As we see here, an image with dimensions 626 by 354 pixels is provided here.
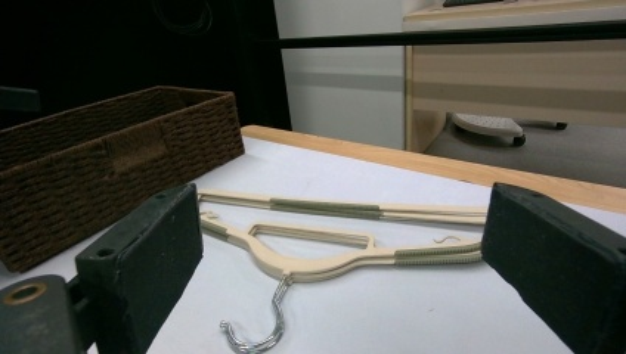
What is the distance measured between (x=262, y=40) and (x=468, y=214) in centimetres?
138.6

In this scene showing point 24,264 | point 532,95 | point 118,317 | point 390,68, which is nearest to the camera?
point 118,317

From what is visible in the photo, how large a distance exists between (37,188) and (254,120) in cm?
128.5

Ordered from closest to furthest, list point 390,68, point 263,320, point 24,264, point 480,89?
point 263,320 < point 24,264 < point 480,89 < point 390,68

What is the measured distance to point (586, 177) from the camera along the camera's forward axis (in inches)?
55.05

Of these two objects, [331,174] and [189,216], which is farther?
[331,174]

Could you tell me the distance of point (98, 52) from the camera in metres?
1.034

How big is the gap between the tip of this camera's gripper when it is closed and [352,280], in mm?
228

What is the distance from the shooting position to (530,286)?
80mm

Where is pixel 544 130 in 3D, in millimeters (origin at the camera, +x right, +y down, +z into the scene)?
(1336, -266, 1838)

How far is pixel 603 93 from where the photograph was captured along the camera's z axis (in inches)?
43.29

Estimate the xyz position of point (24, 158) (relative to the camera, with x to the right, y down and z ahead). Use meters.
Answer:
(-0.507, -0.032, 0.560)

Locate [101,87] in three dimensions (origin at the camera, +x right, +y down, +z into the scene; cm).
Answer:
(-70.5, -29.7, 106.3)

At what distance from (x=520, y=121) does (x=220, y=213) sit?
203.6cm

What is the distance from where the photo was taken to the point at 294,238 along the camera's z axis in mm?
387

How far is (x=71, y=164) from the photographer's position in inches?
15.86

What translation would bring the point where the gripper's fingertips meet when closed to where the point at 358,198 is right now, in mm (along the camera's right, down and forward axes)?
(53, 23, 328)

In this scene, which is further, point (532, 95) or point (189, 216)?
point (532, 95)

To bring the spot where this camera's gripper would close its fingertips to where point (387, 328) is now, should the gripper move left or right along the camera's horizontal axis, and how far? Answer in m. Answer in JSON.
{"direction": "right", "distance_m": 0.054}

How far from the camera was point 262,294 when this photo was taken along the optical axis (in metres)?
0.317

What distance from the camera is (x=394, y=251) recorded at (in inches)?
12.93

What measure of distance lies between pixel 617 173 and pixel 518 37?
985 mm

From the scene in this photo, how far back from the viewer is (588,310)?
0.065 metres

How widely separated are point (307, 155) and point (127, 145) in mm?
283

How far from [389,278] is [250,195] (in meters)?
0.237

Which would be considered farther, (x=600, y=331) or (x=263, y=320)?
(x=263, y=320)

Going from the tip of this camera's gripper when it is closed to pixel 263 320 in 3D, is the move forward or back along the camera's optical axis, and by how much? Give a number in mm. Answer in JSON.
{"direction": "forward", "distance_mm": 178}
